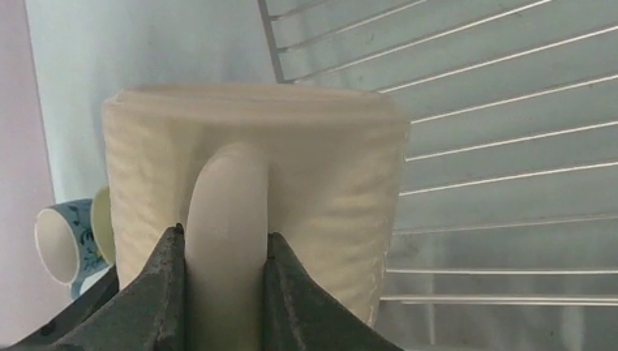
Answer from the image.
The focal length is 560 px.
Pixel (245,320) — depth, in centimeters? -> I'd estimate 11.7 cm.
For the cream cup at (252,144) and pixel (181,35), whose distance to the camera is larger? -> I think pixel (181,35).
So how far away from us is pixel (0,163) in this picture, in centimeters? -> The depth is 73.1 cm.
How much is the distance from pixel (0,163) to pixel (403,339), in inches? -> About 23.2 in apart.
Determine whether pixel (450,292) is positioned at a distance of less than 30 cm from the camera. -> No.
